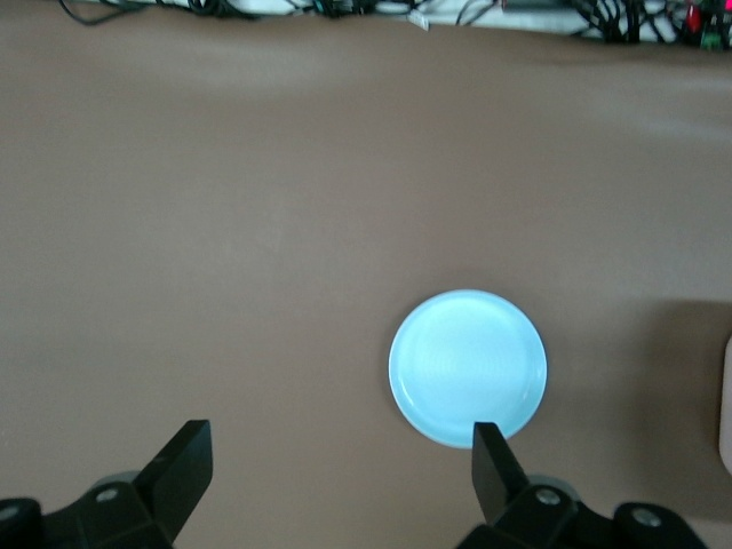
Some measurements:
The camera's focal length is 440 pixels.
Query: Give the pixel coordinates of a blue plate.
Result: (467, 366)
